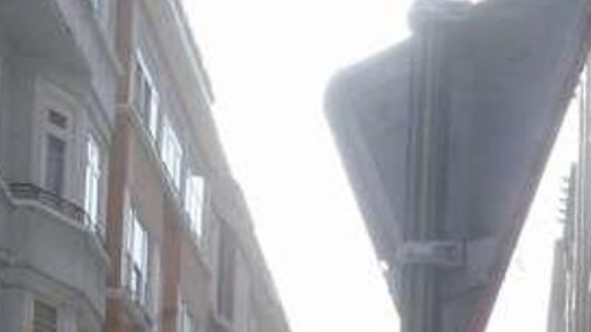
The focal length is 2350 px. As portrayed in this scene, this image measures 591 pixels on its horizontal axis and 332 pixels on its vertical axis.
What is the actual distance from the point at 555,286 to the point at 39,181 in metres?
44.9

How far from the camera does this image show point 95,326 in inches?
1329

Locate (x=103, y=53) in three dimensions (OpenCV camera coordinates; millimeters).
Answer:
(-2807, -1644, 34708)

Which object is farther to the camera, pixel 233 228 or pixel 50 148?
pixel 233 228

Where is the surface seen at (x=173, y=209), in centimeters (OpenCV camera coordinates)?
(-213, 77, 4140)

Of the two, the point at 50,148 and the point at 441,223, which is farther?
the point at 50,148

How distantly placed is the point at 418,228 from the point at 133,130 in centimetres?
3209

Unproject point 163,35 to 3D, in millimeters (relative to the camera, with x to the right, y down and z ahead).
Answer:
(-2263, -2252, 40744)

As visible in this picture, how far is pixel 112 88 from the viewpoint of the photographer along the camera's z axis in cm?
3566

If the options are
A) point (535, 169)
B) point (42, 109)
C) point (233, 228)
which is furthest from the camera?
point (233, 228)

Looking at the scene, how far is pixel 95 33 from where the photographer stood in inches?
1329

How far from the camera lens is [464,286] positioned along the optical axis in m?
5.10

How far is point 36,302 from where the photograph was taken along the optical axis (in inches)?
1236

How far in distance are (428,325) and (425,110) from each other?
0.48m

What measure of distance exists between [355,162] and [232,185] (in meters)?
45.0

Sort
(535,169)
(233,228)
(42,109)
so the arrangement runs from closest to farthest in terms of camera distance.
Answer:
(535,169), (42,109), (233,228)

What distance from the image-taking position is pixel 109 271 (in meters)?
35.1

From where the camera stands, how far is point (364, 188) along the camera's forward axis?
5378mm

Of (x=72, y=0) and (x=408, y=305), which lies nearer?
(x=408, y=305)

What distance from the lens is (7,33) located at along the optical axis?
1235 inches

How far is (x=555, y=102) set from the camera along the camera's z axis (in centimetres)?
507

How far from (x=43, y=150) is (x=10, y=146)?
619mm

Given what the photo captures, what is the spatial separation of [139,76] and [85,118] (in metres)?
5.09
